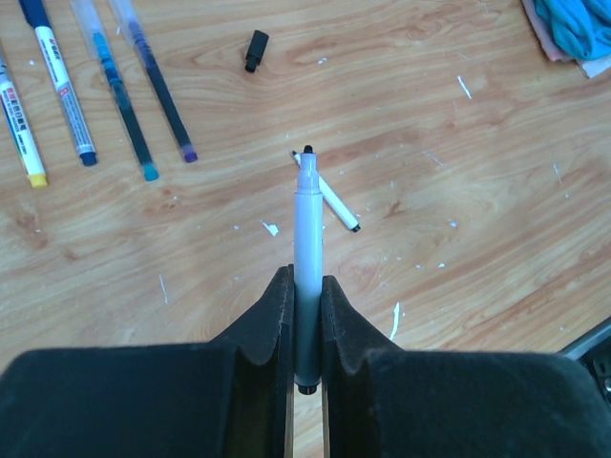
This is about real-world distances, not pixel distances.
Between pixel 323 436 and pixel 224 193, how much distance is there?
0.211 meters

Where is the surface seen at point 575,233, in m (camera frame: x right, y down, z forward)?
(0.296, 0.001, 0.413)

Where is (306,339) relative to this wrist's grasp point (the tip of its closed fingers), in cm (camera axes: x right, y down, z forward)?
(-0.1, 1.5, -3.4)

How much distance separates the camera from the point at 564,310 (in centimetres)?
39.7

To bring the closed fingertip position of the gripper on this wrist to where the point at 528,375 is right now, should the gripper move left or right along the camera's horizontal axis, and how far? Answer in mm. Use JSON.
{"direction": "right", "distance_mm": 20}

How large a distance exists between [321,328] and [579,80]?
499mm

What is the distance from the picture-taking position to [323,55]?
334mm

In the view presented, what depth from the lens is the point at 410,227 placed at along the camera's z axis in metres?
0.346

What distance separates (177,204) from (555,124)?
416 millimetres

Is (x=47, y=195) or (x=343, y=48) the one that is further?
(x=343, y=48)

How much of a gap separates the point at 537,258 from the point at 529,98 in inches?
6.98

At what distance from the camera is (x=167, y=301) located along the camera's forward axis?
0.898 feet

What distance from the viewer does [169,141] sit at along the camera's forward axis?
0.285 m

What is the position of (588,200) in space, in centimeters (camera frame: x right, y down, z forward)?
(32.0, -3.7, 42.5)

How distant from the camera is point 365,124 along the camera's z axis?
1.118ft

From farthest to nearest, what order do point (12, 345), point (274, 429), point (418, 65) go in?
point (418, 65) → point (12, 345) → point (274, 429)

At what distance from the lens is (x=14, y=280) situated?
0.245 m

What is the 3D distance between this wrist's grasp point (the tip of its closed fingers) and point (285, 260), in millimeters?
157

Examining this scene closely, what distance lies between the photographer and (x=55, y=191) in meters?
0.258

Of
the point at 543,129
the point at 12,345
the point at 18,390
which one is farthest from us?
the point at 543,129

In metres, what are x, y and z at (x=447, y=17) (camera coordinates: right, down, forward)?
(0.142, -0.224, 0.385)

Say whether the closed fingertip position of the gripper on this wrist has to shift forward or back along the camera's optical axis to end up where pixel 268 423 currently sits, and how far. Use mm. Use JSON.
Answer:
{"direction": "back", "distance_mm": 84}

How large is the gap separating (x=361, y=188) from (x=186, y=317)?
0.592 ft

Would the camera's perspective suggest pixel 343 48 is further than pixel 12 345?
Yes

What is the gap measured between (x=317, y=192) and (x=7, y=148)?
254 millimetres

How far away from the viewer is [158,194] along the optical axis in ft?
0.916

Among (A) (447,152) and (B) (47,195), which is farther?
(A) (447,152)
